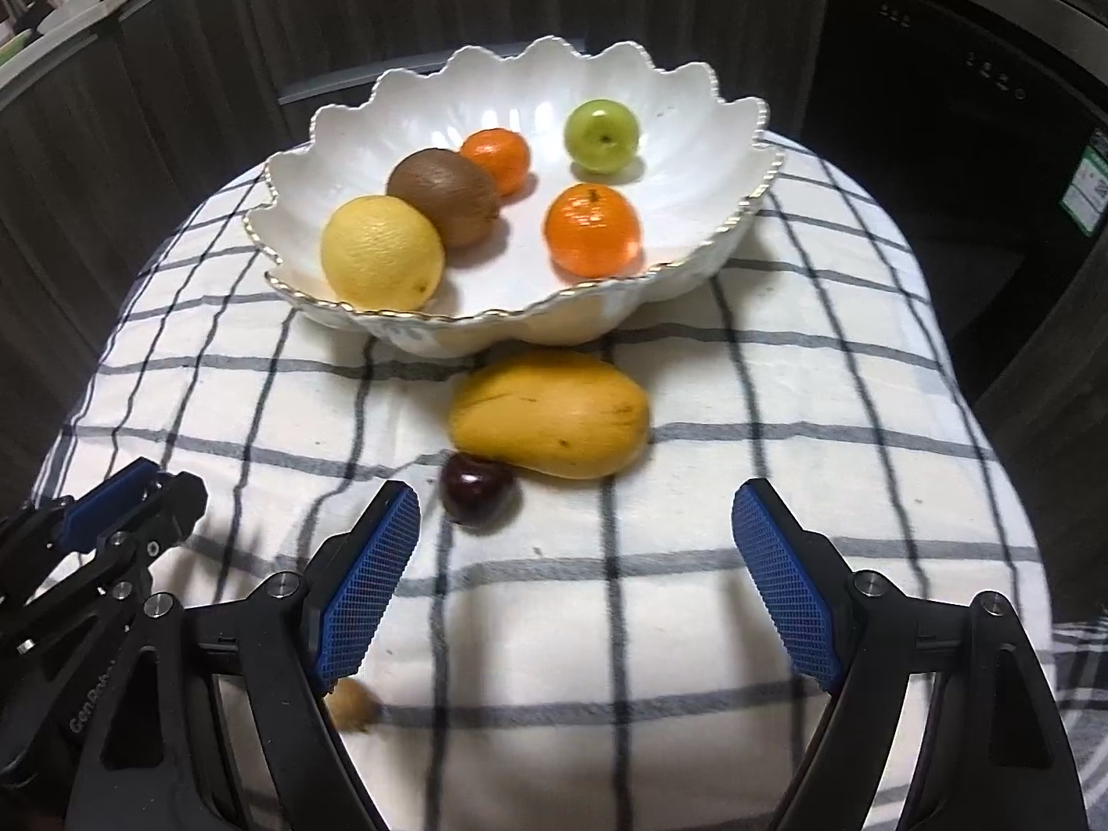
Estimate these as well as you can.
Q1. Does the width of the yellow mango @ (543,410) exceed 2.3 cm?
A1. Yes

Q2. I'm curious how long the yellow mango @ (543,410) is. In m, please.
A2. I'd guess 0.074 m.

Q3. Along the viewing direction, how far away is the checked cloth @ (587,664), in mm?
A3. It's roughly 138 mm from the lens.

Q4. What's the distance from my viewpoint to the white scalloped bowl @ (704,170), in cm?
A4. Approximately 26.2 cm.

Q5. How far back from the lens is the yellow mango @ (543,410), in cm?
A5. 16.5 cm.

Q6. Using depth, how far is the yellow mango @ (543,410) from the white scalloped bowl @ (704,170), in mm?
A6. About 183 mm apart.

